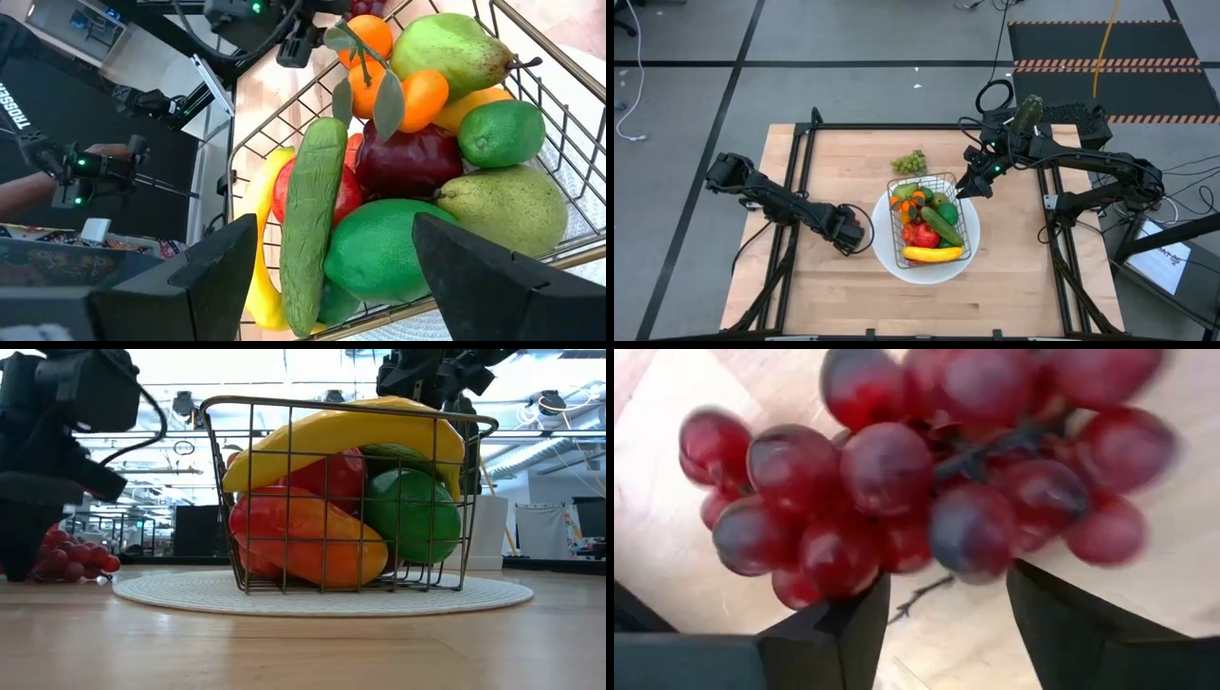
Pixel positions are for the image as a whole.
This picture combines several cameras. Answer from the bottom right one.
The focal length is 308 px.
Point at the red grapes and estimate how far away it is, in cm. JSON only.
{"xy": [897, 491], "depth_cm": 6.7}
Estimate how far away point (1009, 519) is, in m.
0.07
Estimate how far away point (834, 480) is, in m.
0.07
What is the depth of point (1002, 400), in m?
0.07
